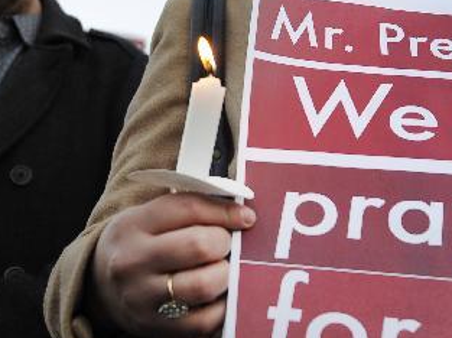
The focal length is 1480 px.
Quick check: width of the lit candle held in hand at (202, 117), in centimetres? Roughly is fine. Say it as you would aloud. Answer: Two centimetres.
